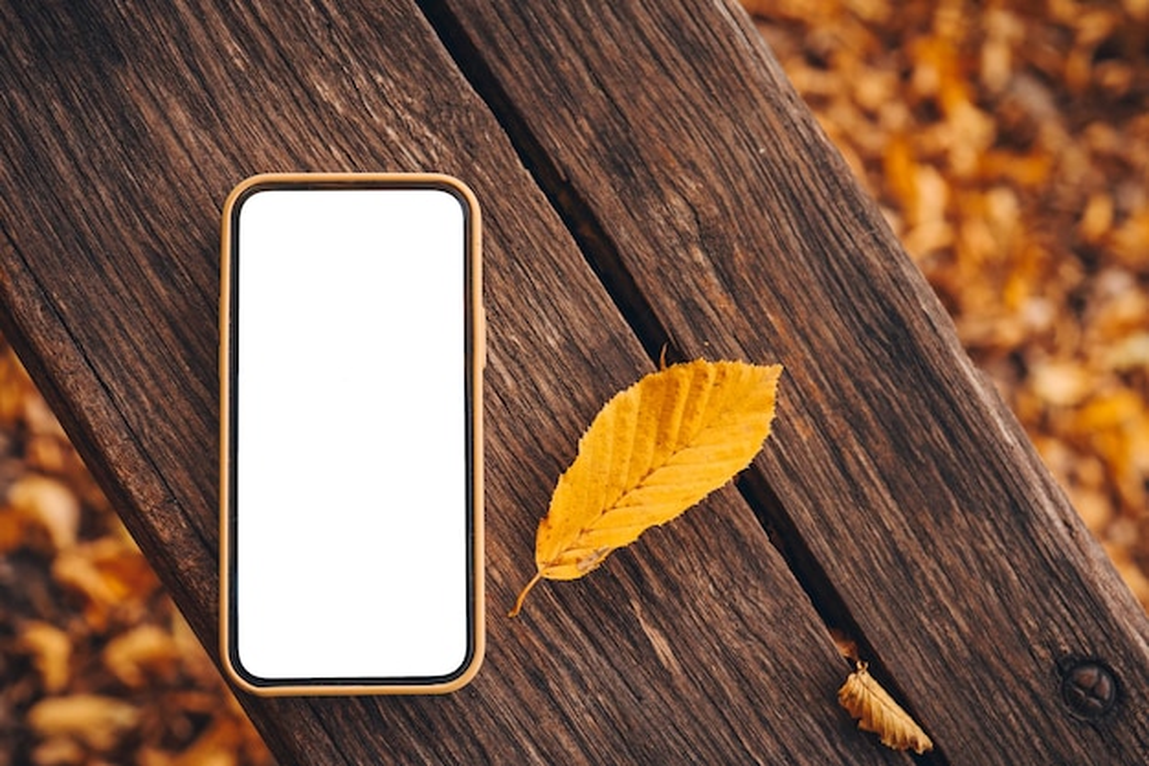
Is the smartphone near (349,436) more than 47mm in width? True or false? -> True.
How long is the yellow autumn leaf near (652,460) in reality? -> My estimate is 106mm.
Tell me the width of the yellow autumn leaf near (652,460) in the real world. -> Probably around 38mm.
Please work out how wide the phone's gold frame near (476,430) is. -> Approximately 74mm.
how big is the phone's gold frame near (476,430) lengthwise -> My estimate is 149mm.
